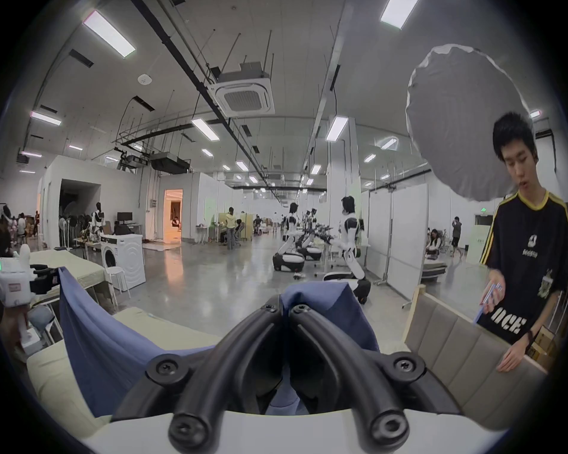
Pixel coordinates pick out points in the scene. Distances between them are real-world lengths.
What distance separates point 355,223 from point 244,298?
6.290 feet

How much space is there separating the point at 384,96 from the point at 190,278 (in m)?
7.17

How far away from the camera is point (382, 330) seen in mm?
1460

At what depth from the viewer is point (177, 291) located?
2.24m

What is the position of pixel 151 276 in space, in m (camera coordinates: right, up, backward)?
(-2.602, -0.968, -2.586)

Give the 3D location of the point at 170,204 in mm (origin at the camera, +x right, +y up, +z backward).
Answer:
(-5381, 1086, -6901)

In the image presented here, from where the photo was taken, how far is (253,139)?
7550mm

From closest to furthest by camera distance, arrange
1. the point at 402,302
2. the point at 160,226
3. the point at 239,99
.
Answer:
the point at 402,302, the point at 239,99, the point at 160,226

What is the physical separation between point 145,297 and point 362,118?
8.02 metres

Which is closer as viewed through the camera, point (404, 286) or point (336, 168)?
point (404, 286)

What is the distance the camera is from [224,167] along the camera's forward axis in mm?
8050

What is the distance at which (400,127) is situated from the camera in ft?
16.66

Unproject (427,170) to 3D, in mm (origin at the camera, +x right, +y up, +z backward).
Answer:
(6925, 2733, -5974)

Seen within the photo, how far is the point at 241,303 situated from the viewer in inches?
87.34

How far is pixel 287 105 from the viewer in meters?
4.98

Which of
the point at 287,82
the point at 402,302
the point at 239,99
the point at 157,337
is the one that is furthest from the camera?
the point at 287,82

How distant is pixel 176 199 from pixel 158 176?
1.49m

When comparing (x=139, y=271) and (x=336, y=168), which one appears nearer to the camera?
(x=139, y=271)

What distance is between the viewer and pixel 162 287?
2264 mm

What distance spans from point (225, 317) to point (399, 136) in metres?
8.86

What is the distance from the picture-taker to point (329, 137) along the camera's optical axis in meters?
4.06

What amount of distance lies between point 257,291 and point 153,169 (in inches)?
290.43

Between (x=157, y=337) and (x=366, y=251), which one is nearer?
(x=157, y=337)
